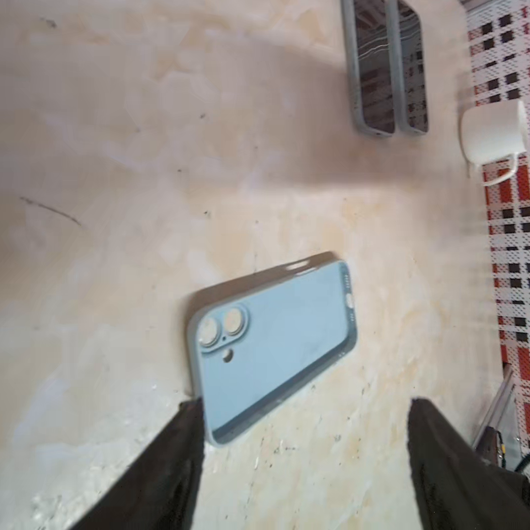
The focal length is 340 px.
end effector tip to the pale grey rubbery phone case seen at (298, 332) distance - 15.6 centimetres
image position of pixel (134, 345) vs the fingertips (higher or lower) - higher
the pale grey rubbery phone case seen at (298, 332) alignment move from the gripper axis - left: 0.4 centimetres, down: 8.8 centimetres
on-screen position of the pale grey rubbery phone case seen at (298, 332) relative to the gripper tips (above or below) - above
